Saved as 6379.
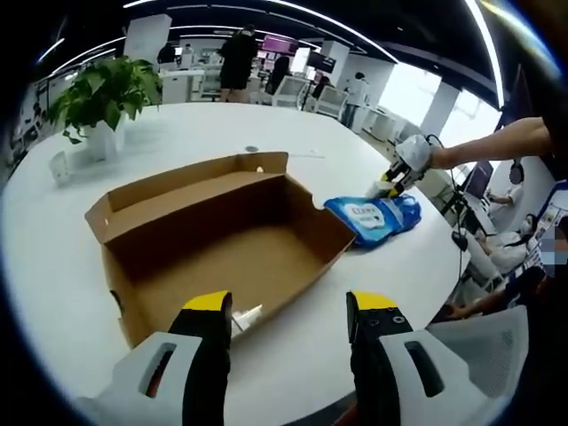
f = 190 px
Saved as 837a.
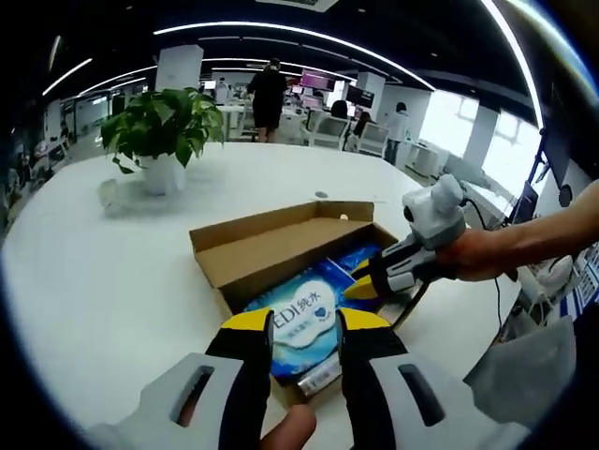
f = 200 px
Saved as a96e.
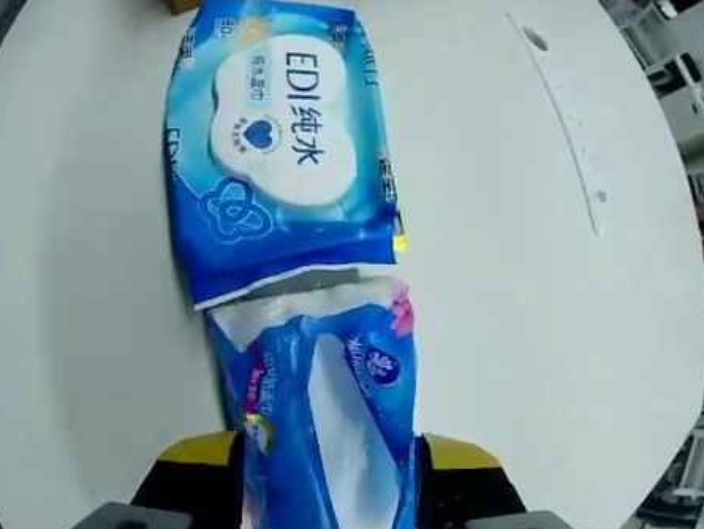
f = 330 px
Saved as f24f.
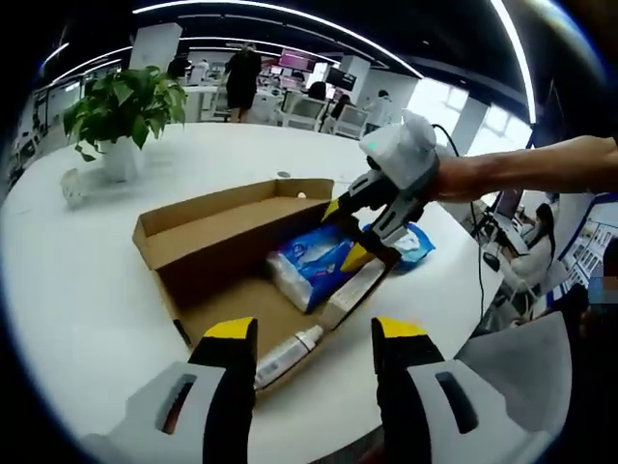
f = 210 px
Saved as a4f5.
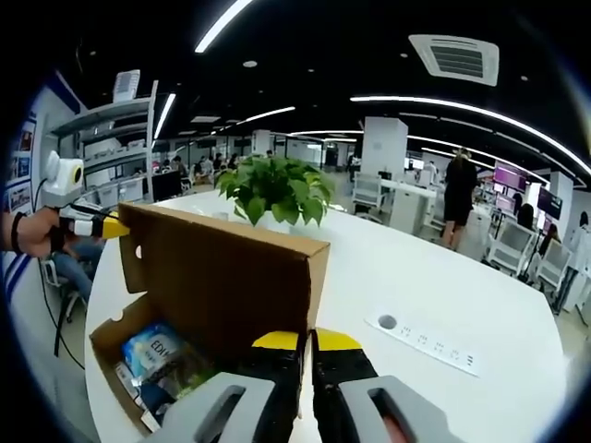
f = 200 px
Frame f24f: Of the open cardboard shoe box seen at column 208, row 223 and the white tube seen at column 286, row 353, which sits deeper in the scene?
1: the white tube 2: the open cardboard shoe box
2: the open cardboard shoe box

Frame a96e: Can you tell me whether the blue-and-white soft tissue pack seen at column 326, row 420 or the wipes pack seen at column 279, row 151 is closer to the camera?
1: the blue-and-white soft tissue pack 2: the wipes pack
1: the blue-and-white soft tissue pack

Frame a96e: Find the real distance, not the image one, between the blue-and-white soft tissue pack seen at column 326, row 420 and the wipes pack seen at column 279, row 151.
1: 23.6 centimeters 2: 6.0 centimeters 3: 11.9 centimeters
3: 11.9 centimeters

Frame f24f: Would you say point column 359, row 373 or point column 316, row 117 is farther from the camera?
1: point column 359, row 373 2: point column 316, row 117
2: point column 316, row 117

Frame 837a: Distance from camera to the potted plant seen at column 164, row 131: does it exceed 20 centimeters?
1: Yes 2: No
1: Yes

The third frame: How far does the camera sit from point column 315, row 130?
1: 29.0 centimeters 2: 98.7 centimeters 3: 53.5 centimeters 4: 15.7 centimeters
4: 15.7 centimeters

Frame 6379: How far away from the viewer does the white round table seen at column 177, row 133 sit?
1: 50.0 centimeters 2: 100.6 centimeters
1: 50.0 centimeters

